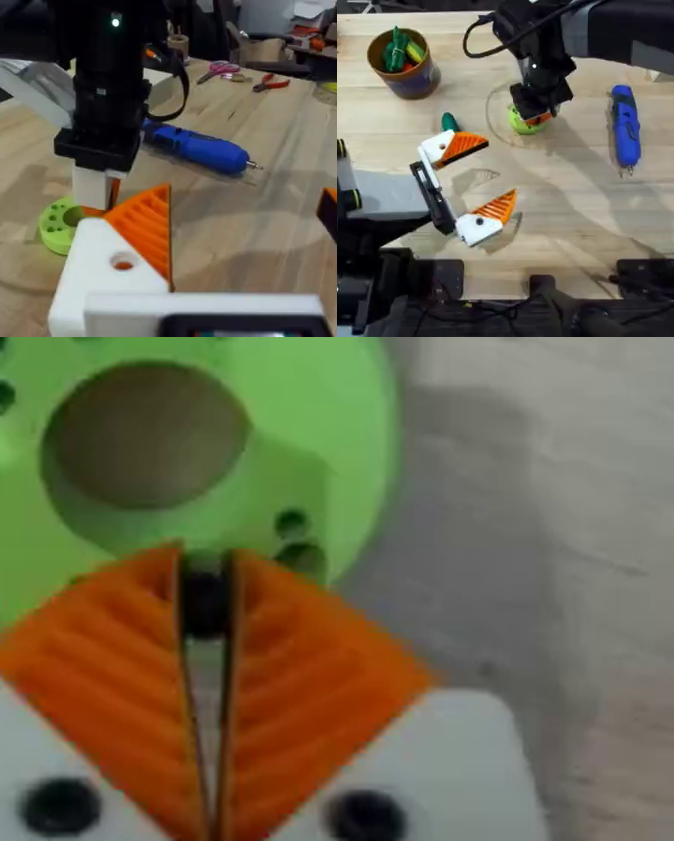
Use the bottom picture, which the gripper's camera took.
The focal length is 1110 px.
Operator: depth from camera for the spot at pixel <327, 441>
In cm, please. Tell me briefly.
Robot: In this image, the depth of the spot at pixel <327, 441> is roughly 19.1 cm.
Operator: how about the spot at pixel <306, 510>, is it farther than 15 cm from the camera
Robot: Yep
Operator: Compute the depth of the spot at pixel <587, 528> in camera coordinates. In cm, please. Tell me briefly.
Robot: The estimated depth of the spot at pixel <587, 528> from the camera is 23.5 cm.
